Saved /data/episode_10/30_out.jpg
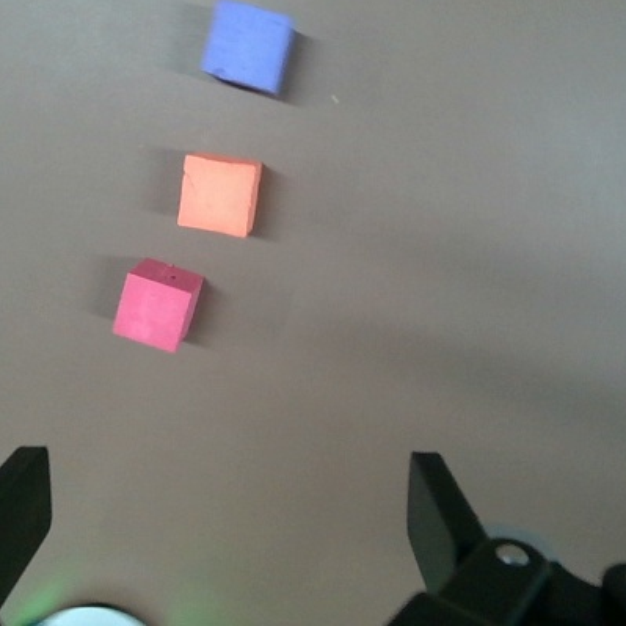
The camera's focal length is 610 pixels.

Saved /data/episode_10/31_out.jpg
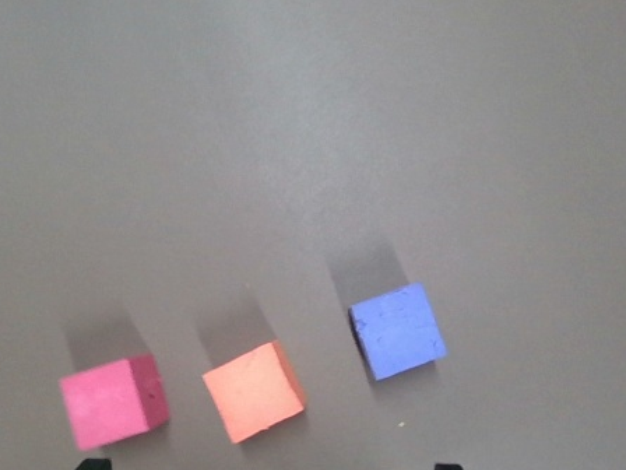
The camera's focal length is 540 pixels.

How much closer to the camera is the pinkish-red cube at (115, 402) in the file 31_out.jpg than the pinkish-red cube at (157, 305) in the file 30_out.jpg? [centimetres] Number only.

10.7

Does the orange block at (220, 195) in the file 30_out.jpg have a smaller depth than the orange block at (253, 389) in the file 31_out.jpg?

No.

